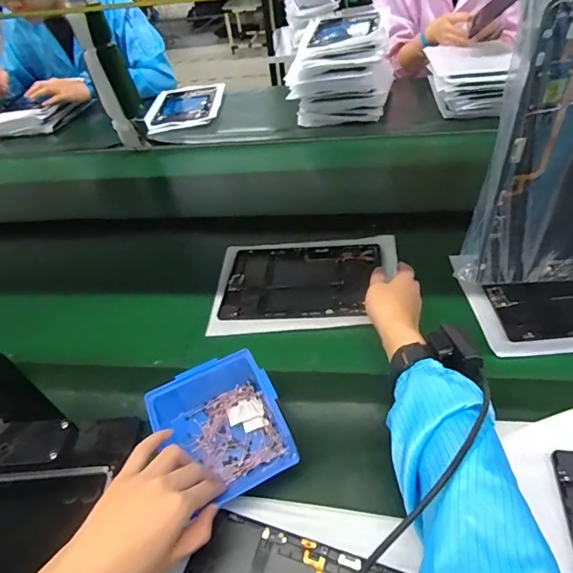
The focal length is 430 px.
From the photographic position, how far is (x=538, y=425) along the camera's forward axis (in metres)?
0.440

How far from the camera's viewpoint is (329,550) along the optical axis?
0.402 metres

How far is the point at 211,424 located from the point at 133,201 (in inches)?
27.59

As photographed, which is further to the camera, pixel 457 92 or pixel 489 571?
pixel 457 92

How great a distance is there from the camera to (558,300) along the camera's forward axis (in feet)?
1.860

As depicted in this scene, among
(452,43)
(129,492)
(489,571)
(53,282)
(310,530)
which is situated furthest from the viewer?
(452,43)

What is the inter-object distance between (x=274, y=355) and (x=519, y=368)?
0.300 meters

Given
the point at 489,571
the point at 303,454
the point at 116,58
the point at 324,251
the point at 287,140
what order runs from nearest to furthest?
the point at 489,571 < the point at 303,454 < the point at 324,251 < the point at 116,58 < the point at 287,140

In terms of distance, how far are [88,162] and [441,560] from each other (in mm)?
1092

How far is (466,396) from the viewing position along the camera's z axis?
1.158 ft

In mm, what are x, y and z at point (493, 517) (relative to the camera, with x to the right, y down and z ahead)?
(127, 142, 263)

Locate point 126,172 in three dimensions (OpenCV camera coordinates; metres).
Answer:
(-0.363, -0.258, 0.995)

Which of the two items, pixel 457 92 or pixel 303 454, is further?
pixel 457 92

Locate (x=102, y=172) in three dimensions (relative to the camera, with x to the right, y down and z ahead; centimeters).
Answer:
(-42.2, -26.1, 101.1)

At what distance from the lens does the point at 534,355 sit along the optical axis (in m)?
0.517

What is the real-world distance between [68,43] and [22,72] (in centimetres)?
22.4

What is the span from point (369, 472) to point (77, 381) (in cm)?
39.3

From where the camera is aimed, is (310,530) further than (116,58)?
No

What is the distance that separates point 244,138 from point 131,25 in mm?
546

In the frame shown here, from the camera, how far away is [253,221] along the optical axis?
32.46 inches

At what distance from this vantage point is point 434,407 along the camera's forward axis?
1.138 ft

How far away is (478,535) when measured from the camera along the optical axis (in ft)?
0.841

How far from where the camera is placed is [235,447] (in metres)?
0.479
